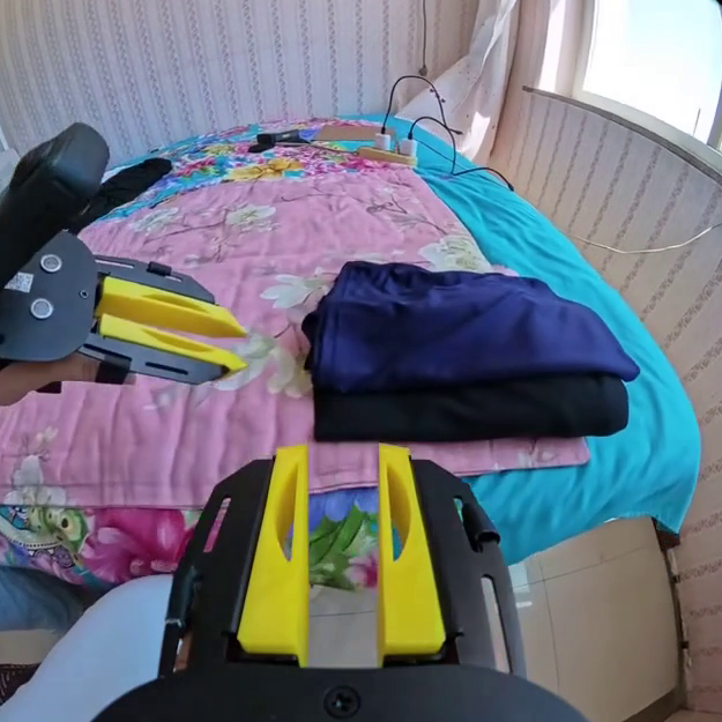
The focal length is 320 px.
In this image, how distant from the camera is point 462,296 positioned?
0.351 metres

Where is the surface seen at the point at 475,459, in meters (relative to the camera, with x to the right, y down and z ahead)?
(0.113, 0.090, 0.293)

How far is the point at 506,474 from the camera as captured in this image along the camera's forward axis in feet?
0.954

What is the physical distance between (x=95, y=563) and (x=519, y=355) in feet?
1.737

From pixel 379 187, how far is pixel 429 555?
826 mm

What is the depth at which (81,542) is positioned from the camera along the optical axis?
247 millimetres

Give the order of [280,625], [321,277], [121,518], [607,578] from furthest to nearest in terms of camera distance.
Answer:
[607,578], [321,277], [121,518], [280,625]

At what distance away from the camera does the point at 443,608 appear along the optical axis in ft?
0.176

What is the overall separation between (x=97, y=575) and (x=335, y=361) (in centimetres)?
39.0

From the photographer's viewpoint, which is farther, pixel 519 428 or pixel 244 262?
pixel 244 262

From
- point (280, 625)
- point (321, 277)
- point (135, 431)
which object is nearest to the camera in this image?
point (280, 625)

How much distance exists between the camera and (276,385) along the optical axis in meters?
0.343

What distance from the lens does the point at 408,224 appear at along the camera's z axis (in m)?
0.616

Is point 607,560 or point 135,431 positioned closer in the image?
point 135,431

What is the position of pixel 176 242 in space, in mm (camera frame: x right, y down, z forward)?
(-365, -262, 592)

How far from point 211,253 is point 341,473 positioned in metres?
0.479

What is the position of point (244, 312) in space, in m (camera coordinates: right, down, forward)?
(-0.156, -0.071, 0.428)

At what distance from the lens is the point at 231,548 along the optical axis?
0.066 metres

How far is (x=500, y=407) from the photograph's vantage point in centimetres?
29.6

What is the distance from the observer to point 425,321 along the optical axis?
0.333 m

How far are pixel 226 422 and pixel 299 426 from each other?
0.267ft

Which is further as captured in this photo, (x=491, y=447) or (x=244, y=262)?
(x=244, y=262)

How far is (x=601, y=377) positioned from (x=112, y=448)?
21.42 inches
